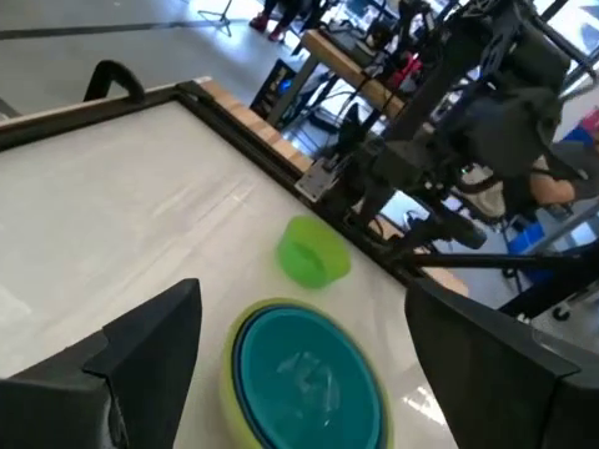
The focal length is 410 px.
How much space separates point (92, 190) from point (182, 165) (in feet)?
0.57

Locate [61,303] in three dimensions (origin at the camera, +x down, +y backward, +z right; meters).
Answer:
(0.072, -0.349, -0.217)

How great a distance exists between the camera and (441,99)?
2.010 ft

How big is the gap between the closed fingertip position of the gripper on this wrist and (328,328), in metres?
0.33

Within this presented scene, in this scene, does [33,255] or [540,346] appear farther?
[33,255]

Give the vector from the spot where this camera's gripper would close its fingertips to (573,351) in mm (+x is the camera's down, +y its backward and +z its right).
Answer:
(1, 40, 44)

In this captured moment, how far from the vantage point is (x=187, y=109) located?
752 mm

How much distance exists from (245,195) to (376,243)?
276 millimetres

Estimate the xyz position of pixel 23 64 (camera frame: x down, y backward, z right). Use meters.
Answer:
(-0.716, -1.696, -1.233)

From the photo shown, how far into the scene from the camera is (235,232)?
586 millimetres

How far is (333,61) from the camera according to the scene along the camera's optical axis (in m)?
1.84

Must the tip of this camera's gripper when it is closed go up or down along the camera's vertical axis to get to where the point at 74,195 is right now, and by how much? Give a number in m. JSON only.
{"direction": "up", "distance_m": 0.054}

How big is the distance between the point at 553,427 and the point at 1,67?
213.0 cm

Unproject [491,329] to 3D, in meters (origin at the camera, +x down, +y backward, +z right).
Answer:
(0.019, -0.077, 0.035)

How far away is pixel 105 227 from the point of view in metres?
0.44

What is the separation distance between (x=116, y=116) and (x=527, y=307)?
76.5 centimetres

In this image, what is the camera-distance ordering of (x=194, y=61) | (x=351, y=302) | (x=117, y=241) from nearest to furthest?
(x=117, y=241) < (x=351, y=302) < (x=194, y=61)

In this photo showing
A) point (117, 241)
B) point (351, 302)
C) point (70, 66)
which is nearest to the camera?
point (117, 241)

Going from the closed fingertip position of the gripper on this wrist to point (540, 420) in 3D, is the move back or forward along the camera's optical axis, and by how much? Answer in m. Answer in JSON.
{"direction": "back", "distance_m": 0.046}

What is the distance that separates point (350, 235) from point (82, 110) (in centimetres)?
48.9

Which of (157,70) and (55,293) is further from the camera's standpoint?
(157,70)

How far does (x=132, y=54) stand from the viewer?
7.630 ft

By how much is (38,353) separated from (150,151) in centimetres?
35.8

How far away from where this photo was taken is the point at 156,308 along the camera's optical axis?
8.3cm

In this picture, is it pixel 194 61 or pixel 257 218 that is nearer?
pixel 257 218

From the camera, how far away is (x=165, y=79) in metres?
2.36

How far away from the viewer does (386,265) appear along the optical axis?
0.79 metres
